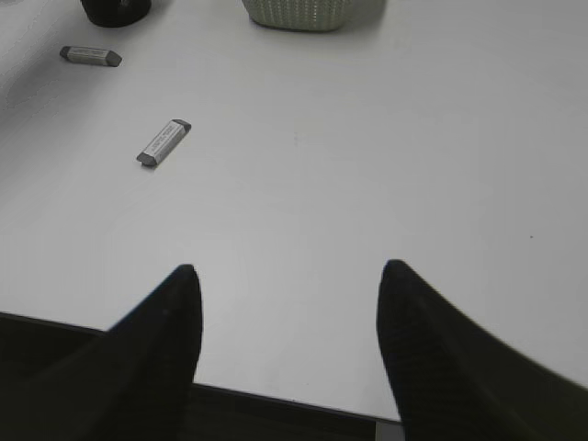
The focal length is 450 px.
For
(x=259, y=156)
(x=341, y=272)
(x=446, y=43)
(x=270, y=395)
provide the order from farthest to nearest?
(x=446, y=43)
(x=259, y=156)
(x=341, y=272)
(x=270, y=395)

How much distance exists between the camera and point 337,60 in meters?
0.50

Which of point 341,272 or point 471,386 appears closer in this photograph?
point 471,386

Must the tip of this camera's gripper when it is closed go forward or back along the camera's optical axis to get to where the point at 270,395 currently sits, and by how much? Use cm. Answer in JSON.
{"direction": "forward", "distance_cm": 19.3}

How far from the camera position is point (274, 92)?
471mm

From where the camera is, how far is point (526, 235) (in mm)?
376

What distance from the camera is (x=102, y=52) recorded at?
0.49m

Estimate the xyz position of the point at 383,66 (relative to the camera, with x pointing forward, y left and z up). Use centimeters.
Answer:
(48.9, -9.5, 14.8)

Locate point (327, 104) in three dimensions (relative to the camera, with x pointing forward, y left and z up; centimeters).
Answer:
(46.0, -3.2, 10.1)

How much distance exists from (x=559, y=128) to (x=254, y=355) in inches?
13.97

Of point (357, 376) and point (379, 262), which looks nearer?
point (357, 376)

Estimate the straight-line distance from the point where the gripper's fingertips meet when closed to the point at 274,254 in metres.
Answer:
0.25

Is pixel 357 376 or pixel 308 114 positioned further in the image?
pixel 308 114

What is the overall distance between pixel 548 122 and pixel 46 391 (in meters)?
0.48

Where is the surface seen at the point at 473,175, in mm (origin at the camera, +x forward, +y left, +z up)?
(409, -160, 25)

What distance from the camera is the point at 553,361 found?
0.32m

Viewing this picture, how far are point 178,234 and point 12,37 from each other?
0.35 metres

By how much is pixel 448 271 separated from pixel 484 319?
43 millimetres

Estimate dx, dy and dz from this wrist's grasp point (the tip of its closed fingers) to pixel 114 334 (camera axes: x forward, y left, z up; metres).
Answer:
(-0.037, 0.032, 0.001)

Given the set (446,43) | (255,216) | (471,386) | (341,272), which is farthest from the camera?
(446,43)

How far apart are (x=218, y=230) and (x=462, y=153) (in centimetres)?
23.5

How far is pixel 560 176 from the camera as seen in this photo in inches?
16.02

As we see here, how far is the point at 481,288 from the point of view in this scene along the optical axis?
0.35m

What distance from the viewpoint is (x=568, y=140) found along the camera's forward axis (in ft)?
1.41

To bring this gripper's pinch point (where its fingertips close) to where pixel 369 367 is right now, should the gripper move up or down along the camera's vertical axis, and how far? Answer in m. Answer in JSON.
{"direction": "down", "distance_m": 0.091}

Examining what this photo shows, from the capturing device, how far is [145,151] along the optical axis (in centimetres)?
41.8

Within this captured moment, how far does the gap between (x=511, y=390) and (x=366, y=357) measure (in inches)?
10.77
